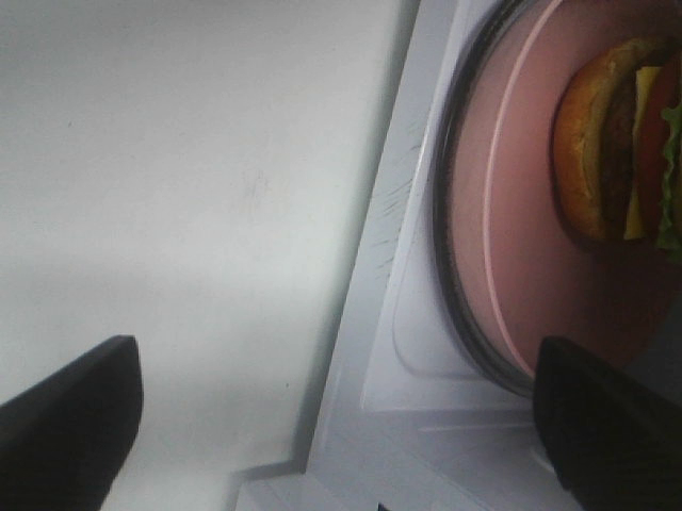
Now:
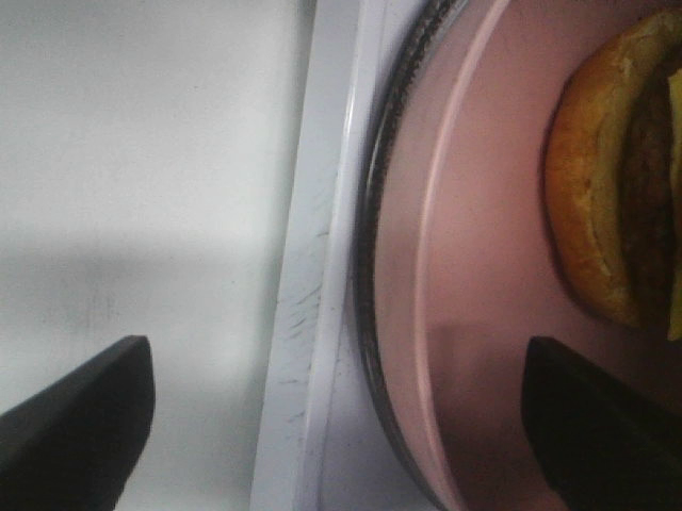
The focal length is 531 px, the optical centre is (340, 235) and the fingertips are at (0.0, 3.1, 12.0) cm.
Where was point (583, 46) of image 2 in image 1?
[586, 54]
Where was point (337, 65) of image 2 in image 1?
[435, 44]
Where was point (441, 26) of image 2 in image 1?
[502, 27]
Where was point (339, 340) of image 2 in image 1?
[417, 218]
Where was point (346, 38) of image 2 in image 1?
[443, 30]
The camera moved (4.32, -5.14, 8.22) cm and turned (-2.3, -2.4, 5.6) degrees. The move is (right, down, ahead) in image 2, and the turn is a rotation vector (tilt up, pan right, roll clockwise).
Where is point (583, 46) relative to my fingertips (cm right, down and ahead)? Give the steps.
In image 1: (586, 54)
Lens distortion: small
Corrected for the turn = (586, 54) rotated by (2.3, 2.4, -5.6) degrees = (597, 1)
Parallax in y = 1 - 46 = -45 px
Pixels from centre = 1 - 235 = -234 px
Depth = (focal length * move down - pixels from centre * move ahead) / parallax = (531 * (-5.14) - (-234) * 8.22) / (-45) = (-2729.34 - (-1923.48)) / (-45) = -805.86 / (-45) = 17.9 cm
Right of the camera ~ 8.1 cm
Down from the camera ~ -6.3 cm
From the fingertips = (right, down, depth) - fingertips = (8.1, -6.3, 17.9) - (0.0, 3.1, 12.0) = (8.1, -9.4, 5.9) cm
Would the fingertips close on that exact spot? no
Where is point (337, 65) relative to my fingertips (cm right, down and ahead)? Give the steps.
In image 1: (435, 44)
Lens distortion: small
Corrected for the turn = (435, 44) rotated by (2.3, 2.4, -5.6) degrees = (439, 8)
Parallax in x = 439 - 337 = 102 px
Pixels from centre = 439 - 340 = 99 px
Depth = (focal length * move right - pixels from centre * move ahead) / parallax = (531 * 4.32 - 99 * 8.22) / 102 = (2293.92 - 813.78) / 102 = 1480.14 / 102 = 14.5 cm
Right of the camera = (x - centre x) * depth / focal length = (337 - 340) * 14.5 / 531 = -0.1 cm
Down from the camera = (y - centre y) * depth / focal length = (65 - 235) * 14.5 / 531 = -4.6 cm
From the fingertips = (right, down, depth) - fingertips = (-0.1, -4.6, 14.5) - (0.0, 3.1, 12.0) = (-0.1, -7.7, 2.5) cm
Would the fingertips close on that exact spot? no
